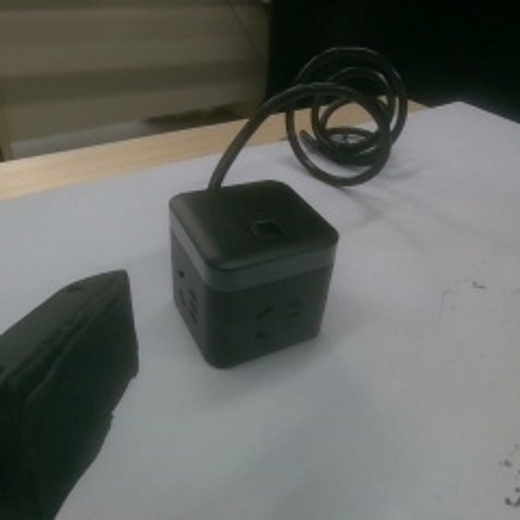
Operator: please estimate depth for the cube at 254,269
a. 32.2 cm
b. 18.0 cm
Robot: b.
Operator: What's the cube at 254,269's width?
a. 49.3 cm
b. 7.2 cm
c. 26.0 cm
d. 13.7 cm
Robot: b.
